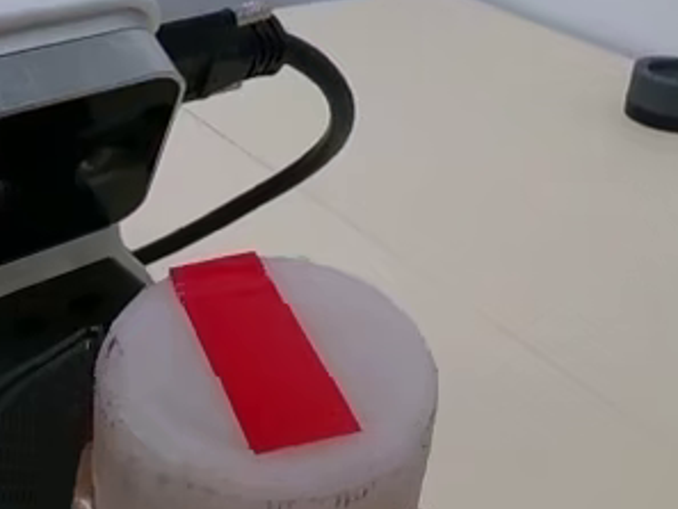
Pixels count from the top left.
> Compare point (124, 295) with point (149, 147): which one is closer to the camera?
point (149, 147)
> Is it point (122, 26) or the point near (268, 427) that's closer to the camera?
point near (268, 427)
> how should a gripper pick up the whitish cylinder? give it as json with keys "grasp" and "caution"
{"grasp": "hold it around its curved sides", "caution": "avoid peeling the strip on top or bumping the device next to it"}
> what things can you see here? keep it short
whitish cylinder, red tape strip, black cable, black-and-grey device, dark round object, pale tabletop
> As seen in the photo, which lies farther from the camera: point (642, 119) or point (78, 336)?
point (642, 119)
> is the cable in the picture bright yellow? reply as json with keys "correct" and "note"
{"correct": false, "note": "the cable is black, not bright yellow"}
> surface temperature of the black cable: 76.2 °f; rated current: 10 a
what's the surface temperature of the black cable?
the black cable's surface temperature is 76.2 °f.
